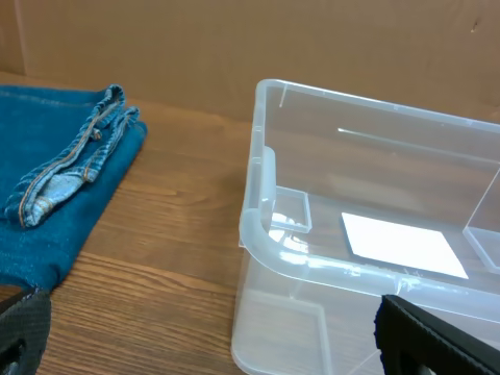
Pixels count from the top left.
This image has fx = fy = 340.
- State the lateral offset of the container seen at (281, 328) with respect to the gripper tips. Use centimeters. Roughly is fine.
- 4 cm right.
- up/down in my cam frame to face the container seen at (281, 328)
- Down.
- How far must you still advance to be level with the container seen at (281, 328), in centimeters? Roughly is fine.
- About 7 cm.
